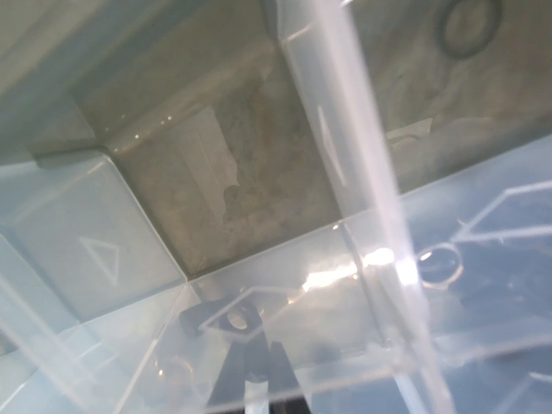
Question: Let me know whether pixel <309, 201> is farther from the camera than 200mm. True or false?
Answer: false

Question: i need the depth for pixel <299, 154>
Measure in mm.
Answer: 86mm

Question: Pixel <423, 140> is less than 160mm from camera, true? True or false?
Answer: true

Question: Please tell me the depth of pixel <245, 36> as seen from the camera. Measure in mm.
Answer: 75mm

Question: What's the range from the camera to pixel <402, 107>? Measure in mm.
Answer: 81mm

